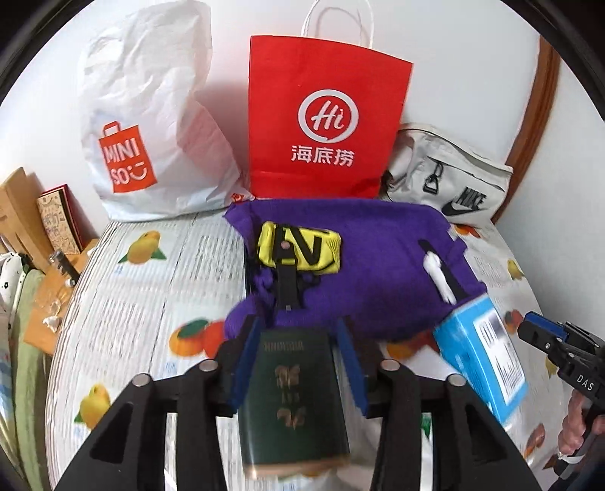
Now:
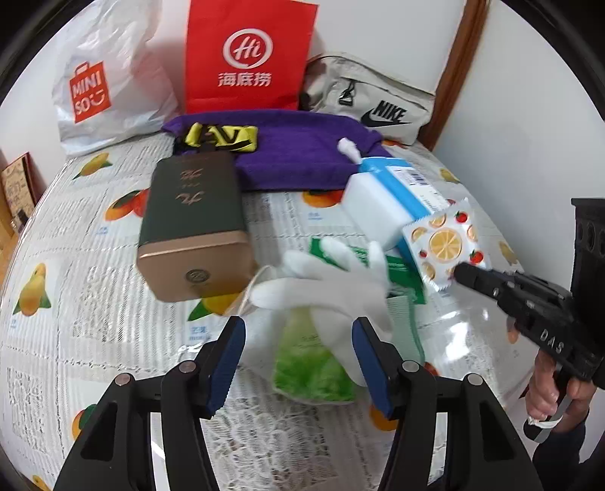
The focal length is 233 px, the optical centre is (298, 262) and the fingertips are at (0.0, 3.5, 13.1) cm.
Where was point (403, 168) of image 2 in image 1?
[487, 317]
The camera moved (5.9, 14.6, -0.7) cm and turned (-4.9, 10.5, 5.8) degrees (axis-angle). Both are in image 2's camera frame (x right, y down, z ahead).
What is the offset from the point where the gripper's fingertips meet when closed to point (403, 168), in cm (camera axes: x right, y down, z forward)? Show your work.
Same point in image 1: (487, 317)
Lens distortion: too large to triangulate
Depth ~ 25.9 cm
Right of the camera ~ 13.5 cm
Down from the camera ~ -12.1 cm
From the fingertips = (right, down, depth) - fingertips = (13.5, -12.1, 25.9) - (0.0, 3.5, 13.1) = (13.5, -15.6, 12.8) cm
Would the fingertips close on that exact spot? no
